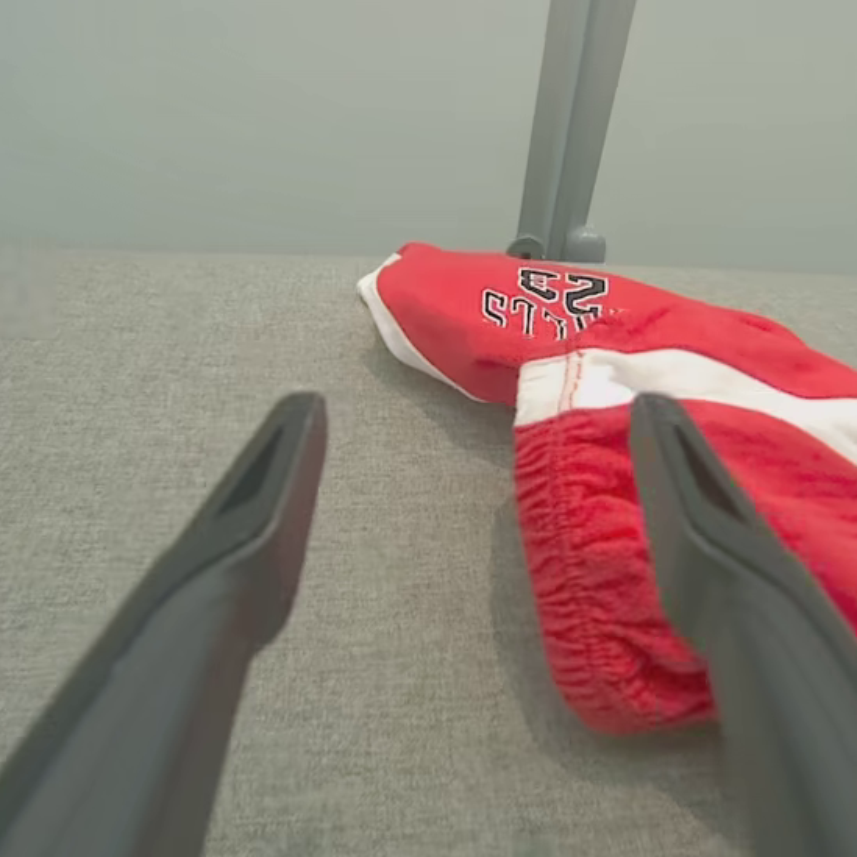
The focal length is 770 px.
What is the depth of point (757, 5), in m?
0.58
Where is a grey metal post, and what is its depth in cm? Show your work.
Pixel: (586, 41)
Opposite edges: (545, 39), (625, 51)
Size in the image = sqrt((625 - 545)**2 + (51 - 39)**2) = 81 px
Actual size ~ 6.5 cm
Depth = focal length * actual size / size in the image = 770 * 6.5 / 81 = 61.8 cm
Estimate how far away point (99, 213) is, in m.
0.59
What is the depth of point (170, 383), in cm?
25.9
